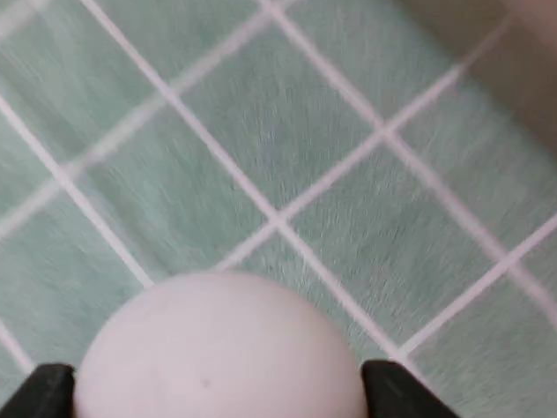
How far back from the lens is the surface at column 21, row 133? roughly 21 cm
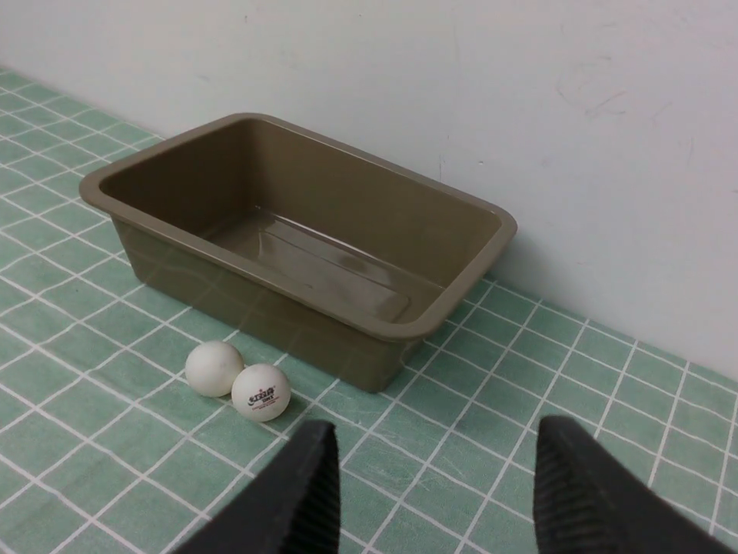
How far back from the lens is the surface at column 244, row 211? roughly 73 cm
